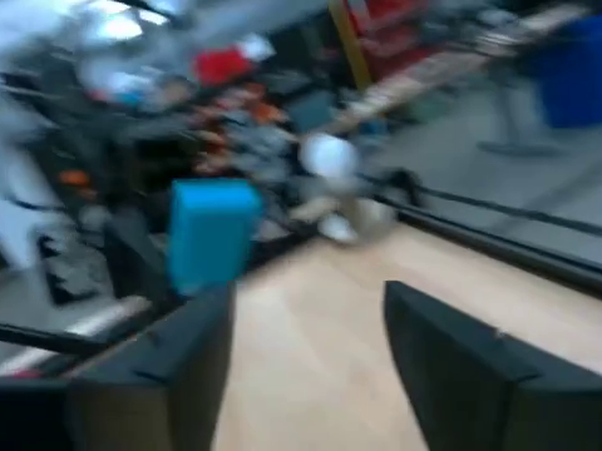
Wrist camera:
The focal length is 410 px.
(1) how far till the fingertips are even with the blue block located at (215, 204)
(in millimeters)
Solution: 89 millimeters
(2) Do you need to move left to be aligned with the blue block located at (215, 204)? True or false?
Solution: True
